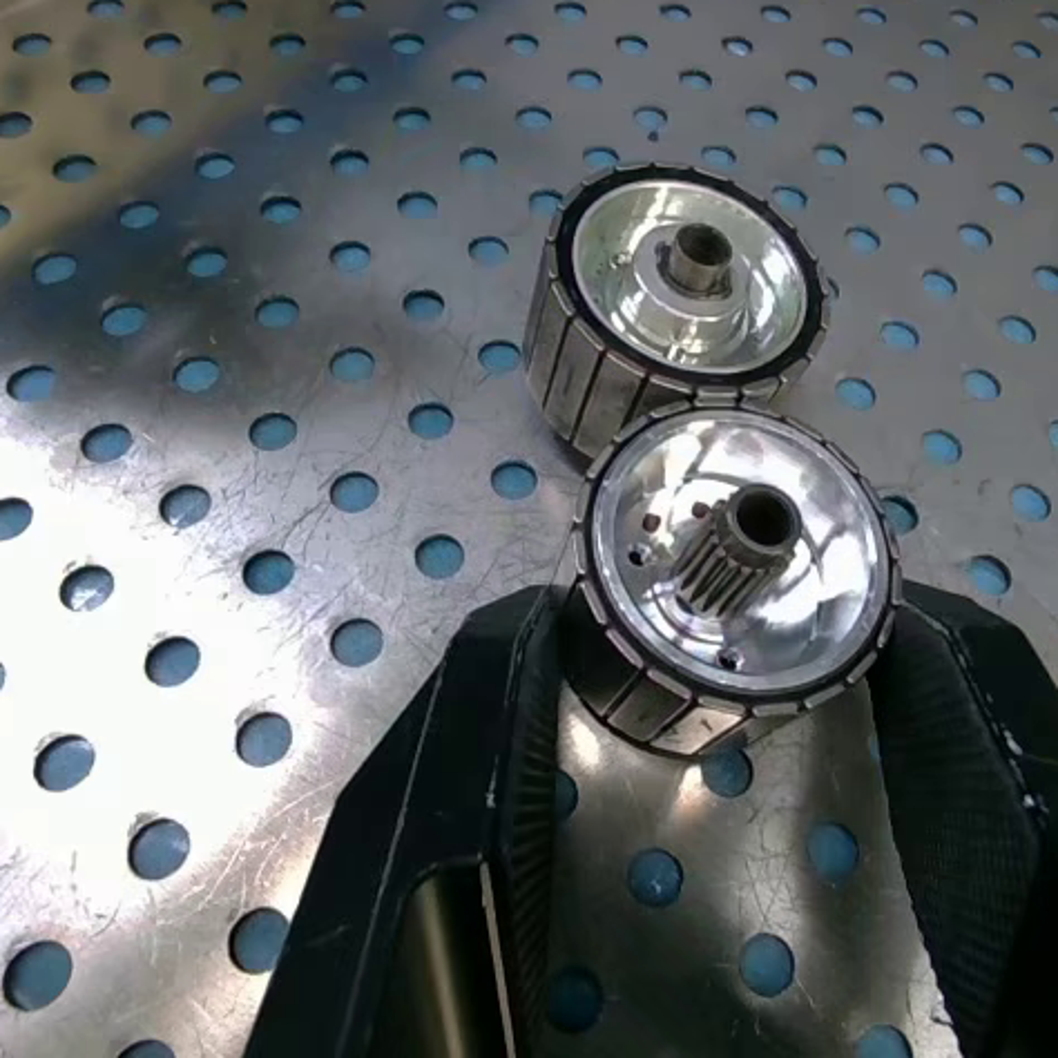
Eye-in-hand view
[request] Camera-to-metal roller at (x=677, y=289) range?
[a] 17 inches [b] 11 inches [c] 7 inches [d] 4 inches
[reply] [d]
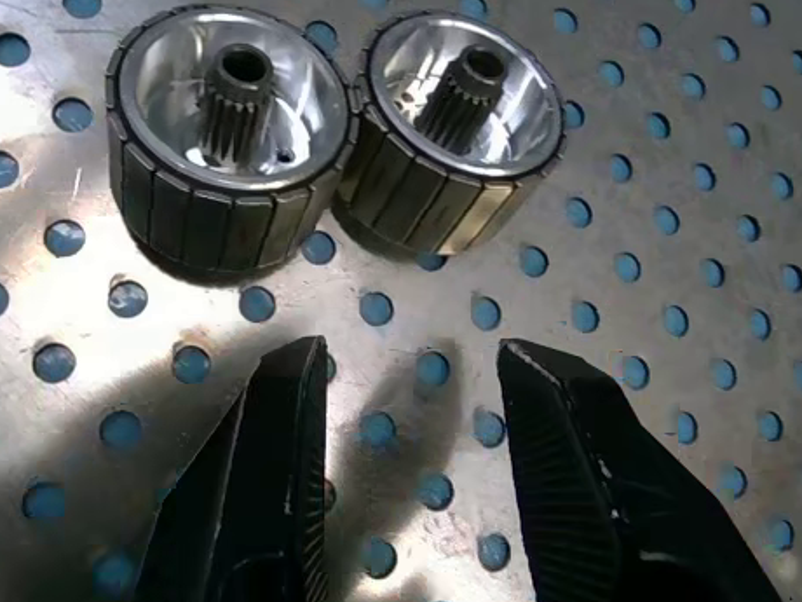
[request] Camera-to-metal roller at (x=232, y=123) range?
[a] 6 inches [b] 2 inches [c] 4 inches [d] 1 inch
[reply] [c]
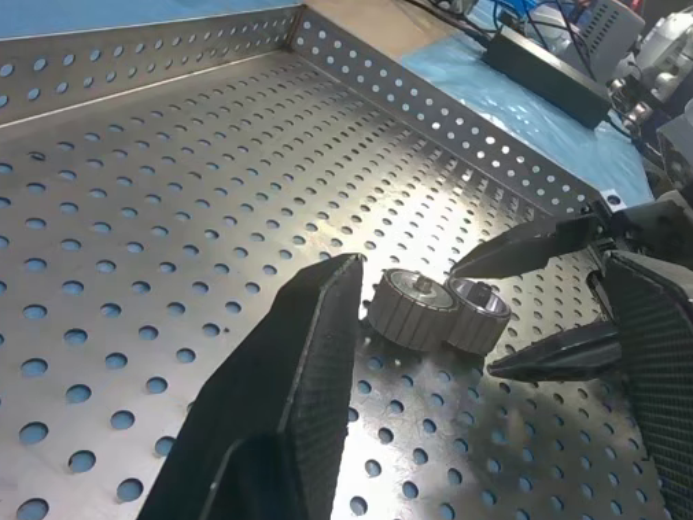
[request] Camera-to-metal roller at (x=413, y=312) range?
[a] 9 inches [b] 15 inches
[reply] [a]
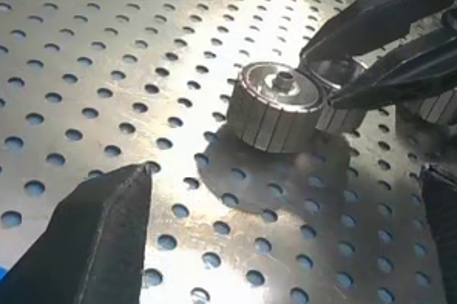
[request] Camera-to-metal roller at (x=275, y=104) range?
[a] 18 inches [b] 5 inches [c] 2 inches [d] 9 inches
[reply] [d]
